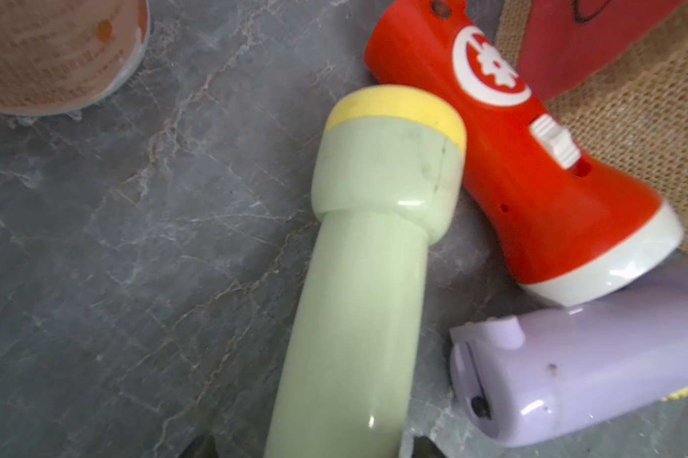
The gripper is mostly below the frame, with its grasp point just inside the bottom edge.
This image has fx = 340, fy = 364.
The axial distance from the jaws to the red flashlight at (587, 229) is 3.5 centimetres.
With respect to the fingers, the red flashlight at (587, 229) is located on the right.
